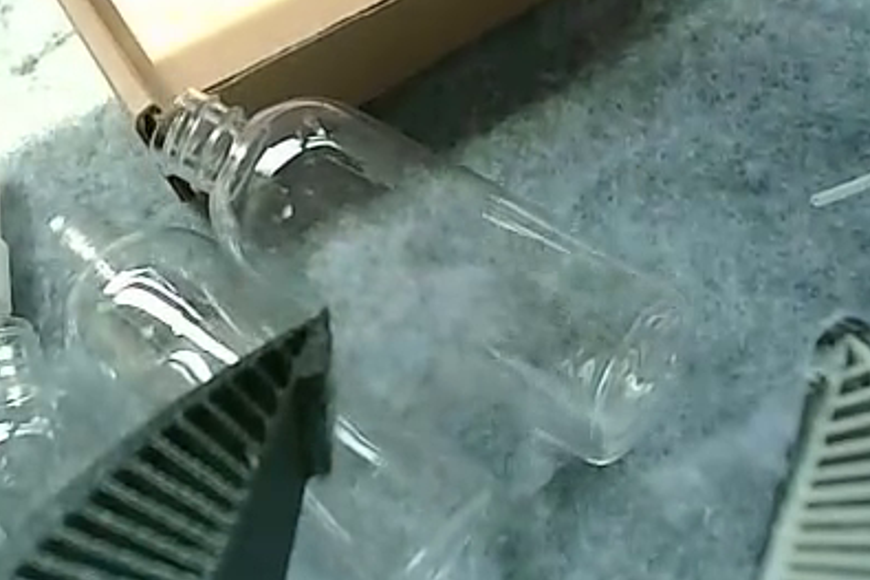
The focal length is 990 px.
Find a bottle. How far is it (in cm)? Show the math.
Location: (483, 323)
Edges: (157, 130), (646, 423)
Apparent size = √((646 - 157)² + (423 - 130)²) = 570 px
Physical size ≈ 12.2 cm
Depth = focal length × physical size / apparent size = 990 × 12.2 / 570 = 21.2 cm
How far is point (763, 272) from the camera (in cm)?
22.5
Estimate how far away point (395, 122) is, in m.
0.252
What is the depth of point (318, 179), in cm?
20.6
